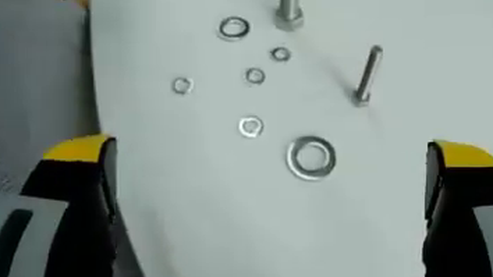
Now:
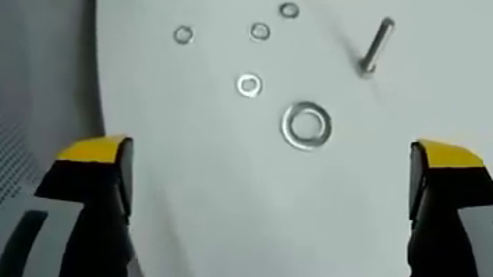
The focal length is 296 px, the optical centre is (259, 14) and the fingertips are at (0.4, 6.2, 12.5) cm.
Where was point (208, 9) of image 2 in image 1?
[202, 59]
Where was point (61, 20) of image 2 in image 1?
[56, 75]
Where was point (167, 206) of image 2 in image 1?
[171, 244]
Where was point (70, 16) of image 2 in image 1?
[65, 72]
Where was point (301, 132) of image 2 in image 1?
[307, 164]
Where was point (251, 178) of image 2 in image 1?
[260, 212]
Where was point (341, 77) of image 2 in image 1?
[338, 109]
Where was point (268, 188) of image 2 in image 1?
[278, 220]
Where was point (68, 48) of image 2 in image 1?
[65, 103]
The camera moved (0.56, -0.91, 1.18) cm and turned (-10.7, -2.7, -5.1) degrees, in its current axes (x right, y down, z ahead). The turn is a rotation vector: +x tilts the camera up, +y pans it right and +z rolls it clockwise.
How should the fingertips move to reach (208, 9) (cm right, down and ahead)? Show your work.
In image 1: (202, 59)
Lens distortion: too large to triangulate
Depth ≈ 27.5 cm
Right of the camera = (x - centre x) × depth / focal length = (208 - 259) × 27.5 / 296 = -4.7 cm
Down from the camera = (y - centre y) × depth / focal length = (9 - 14) × 27.5 / 296 = -0.5 cm
From the fingertips = (right, down, depth) - fingertips = (-4.7, -0.5, 27.5) - (0.4, 6.2, 12.5) = (-5.1, -6.7, 15.0) cm
If I closed now, would that point be between the fingertips? no
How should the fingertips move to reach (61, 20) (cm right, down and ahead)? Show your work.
In image 1: (56, 75)
Lens distortion: too large to triangulate
Depth ≈ 23.8 cm
Right of the camera ≈ -19.0 cm
Down from the camera ≈ 0.5 cm
From the fingertips = (right, down, depth) - fingertips = (-19.0, 0.5, 23.8) - (0.4, 6.2, 12.5) = (-19.4, -5.7, 11.3) cm
If I closed now, would that point be between the fingertips? no
